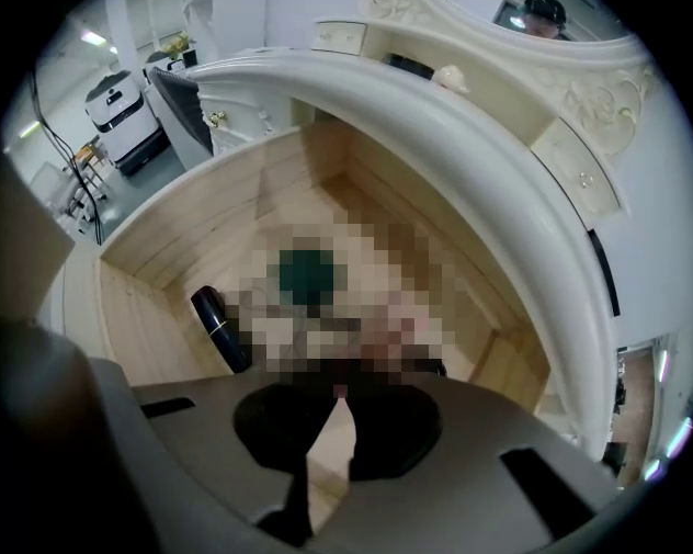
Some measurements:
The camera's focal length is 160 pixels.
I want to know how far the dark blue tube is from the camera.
Approx. 10.2 centimeters.
